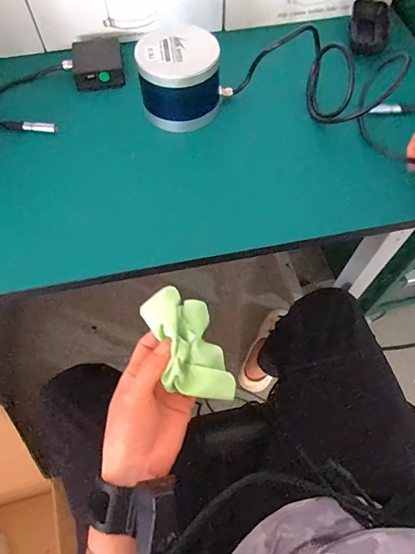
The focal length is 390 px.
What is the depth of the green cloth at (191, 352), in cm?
36.6
